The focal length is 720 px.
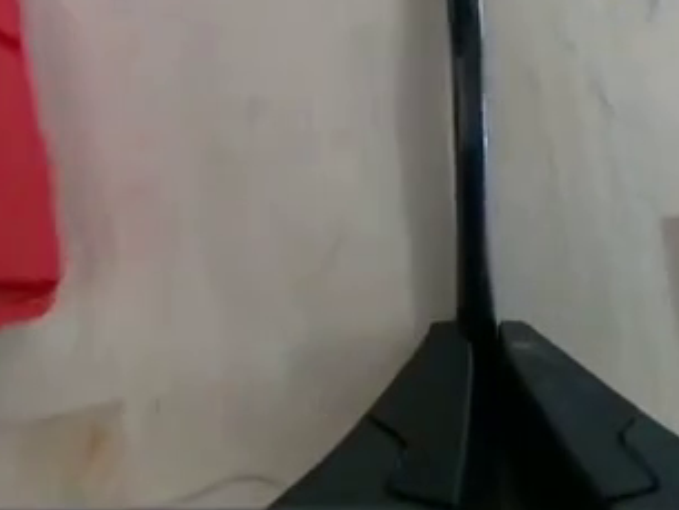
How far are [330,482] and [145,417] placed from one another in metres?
0.044

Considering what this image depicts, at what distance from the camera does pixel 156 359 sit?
100 mm

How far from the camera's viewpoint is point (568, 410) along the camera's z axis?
0.073 meters

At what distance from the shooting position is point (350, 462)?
0.066 m

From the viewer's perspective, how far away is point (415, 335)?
96 millimetres

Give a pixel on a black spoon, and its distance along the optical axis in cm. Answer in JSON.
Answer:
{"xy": [468, 179], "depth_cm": 9.4}

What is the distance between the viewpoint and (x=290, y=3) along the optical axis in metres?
0.097

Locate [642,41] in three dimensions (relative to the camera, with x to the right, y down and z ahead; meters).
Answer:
(0.041, -0.029, 0.093)

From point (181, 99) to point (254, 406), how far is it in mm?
42

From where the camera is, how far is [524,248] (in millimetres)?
95

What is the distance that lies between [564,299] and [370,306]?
0.026m

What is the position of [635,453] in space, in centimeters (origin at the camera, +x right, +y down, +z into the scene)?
(2.7, 1.8, 6.4)

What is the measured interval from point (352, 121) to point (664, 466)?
58mm

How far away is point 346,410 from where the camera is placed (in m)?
0.097

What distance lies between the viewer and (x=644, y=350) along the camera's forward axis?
9.4cm
